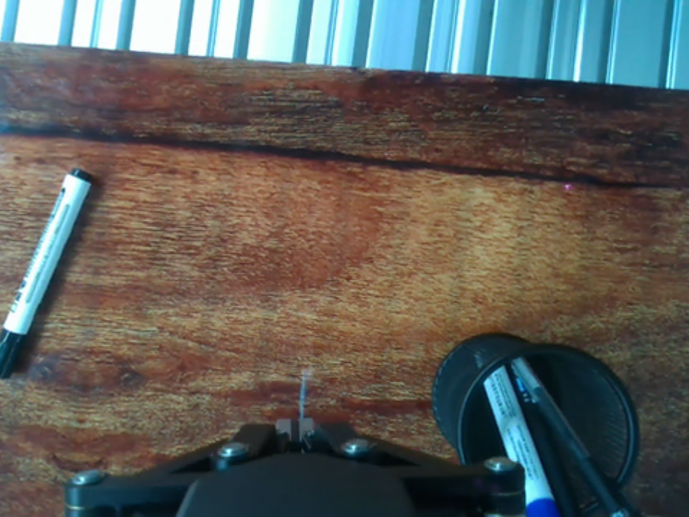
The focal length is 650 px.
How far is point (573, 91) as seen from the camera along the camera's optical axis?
0.435m

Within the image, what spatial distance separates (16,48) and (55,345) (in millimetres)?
203

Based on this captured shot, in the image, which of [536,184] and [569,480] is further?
[536,184]

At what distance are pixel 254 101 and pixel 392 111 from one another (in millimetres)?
92

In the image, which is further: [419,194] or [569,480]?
[419,194]

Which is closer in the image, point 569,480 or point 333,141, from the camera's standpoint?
point 569,480

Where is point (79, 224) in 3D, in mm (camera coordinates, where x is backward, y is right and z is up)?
(-426, -177, 23)

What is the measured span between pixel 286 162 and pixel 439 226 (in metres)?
0.110

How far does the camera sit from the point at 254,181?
16.91 inches

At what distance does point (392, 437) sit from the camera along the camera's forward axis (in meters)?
0.426

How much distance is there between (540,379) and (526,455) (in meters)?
0.064

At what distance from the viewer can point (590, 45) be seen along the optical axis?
0.438m

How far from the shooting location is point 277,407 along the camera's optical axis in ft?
1.397

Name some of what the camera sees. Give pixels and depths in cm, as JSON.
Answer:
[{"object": "holder", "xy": [538, 417], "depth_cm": 36.4}]

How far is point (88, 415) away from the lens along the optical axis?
42.3cm

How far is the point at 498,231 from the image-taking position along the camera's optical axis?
0.432 meters

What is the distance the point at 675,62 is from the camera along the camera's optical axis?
0.439 metres

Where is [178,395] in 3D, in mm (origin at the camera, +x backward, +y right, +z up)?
(-425, -110, -91)
